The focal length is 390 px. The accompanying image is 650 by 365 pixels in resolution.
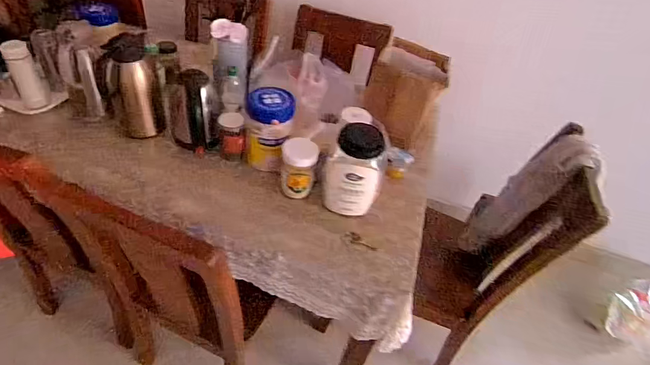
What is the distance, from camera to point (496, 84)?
1.31 metres

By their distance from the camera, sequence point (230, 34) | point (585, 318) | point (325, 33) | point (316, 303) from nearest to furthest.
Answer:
1. point (316, 303)
2. point (230, 34)
3. point (325, 33)
4. point (585, 318)

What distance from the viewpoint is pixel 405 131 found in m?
1.14

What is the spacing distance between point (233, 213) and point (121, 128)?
457 mm

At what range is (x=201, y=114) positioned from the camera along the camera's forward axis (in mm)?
1040

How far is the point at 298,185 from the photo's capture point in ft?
3.21

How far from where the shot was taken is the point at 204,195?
1.03 m

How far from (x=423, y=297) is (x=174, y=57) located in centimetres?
131.4

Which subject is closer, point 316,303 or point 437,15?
point 316,303

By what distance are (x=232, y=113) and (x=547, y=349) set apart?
4.966 ft

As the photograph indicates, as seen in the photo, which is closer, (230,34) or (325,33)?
(230,34)

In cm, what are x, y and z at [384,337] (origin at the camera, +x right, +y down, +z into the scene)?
(14.3, 38.3, 98.5)

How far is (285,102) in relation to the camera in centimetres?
99.8

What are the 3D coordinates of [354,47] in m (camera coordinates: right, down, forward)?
(0.095, -0.449, 1.275)

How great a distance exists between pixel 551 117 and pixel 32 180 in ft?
4.85

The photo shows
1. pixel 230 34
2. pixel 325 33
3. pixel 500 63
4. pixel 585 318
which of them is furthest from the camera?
pixel 585 318

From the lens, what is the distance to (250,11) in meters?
1.17

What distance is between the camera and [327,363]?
148.0 centimetres

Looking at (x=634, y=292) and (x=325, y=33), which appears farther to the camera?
(x=634, y=292)

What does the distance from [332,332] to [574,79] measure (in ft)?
3.78

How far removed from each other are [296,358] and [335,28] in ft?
3.92

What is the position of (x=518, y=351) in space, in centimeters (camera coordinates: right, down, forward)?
(76.1, 66.9, 162.1)

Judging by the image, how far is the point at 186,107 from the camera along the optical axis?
41.10 inches
